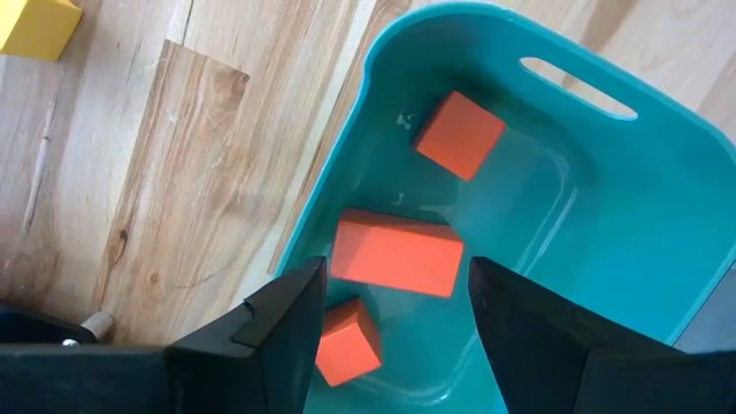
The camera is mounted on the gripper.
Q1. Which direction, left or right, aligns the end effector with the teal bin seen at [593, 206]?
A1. Right, no doubt.

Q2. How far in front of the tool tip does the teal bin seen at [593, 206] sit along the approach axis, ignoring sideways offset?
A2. About 8.5 cm.

